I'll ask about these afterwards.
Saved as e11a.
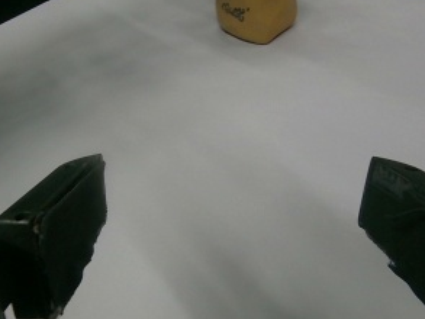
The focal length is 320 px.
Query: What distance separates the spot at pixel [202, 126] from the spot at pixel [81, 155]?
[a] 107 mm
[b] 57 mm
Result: [a] 107 mm
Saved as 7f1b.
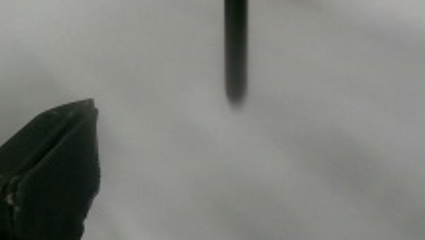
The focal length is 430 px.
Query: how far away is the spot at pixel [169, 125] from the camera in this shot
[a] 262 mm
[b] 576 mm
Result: [a] 262 mm
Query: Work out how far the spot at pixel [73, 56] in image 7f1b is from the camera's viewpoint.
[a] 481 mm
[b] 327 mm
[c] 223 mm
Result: [b] 327 mm
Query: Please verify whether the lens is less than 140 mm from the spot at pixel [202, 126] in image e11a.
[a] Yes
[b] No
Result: [b] No
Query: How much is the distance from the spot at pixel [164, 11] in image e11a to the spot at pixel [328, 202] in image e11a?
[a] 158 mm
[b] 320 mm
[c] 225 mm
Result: [b] 320 mm
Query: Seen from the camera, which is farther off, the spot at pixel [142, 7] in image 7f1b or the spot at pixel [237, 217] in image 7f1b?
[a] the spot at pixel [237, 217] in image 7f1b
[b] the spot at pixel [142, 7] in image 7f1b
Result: [b] the spot at pixel [142, 7] in image 7f1b
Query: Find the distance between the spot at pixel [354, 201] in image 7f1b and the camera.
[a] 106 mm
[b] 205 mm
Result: [b] 205 mm
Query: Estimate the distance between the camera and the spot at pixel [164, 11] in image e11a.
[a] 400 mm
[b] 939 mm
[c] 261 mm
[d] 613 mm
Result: [a] 400 mm
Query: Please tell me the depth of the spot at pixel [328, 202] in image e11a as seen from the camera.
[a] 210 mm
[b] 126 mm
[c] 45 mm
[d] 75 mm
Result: [a] 210 mm
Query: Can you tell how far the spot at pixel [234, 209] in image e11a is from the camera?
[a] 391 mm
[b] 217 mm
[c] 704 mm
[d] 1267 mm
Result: [b] 217 mm
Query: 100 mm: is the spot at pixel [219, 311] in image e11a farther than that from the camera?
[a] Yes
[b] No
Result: [a] Yes
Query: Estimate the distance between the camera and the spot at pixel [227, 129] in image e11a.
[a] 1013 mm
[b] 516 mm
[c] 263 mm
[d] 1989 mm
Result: [c] 263 mm
